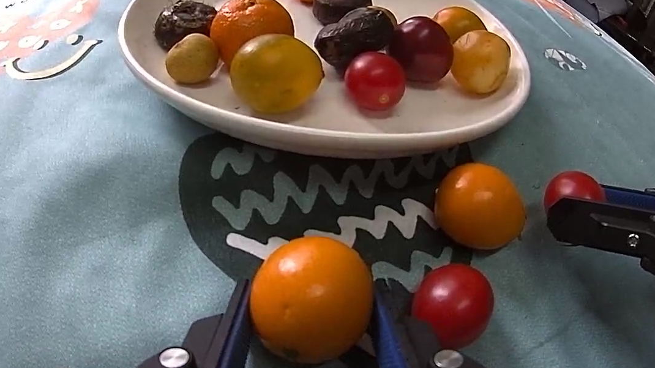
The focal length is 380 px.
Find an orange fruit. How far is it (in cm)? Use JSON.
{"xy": [311, 288], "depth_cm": 9.8}
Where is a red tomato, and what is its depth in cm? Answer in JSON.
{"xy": [454, 296], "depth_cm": 11.1}
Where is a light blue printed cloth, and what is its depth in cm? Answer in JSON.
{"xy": [11, 230], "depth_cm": 12.5}
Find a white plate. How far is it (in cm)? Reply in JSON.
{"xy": [430, 119], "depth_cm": 19.0}
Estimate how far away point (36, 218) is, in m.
0.131
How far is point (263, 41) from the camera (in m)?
0.156
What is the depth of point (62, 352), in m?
0.102
